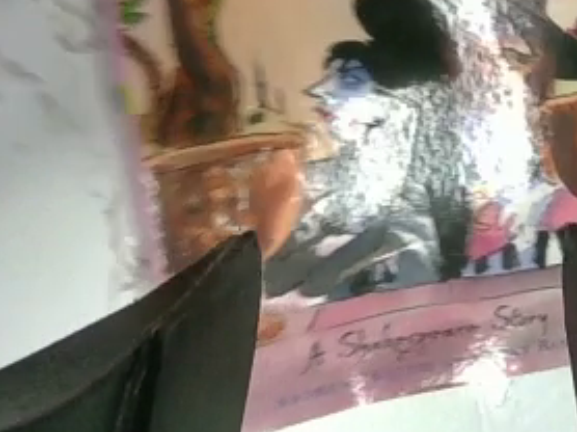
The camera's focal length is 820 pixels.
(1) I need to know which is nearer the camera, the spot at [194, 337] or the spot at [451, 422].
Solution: the spot at [194, 337]
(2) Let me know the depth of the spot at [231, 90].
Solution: ~7.0 inches
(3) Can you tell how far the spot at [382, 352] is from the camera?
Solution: ~8.1 inches
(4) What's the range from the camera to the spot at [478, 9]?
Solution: ~6.9 inches
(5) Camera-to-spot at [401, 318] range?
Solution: ~7.9 inches
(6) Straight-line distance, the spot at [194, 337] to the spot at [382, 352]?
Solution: ~4.1 inches
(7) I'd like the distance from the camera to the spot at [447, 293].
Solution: ~7.8 inches
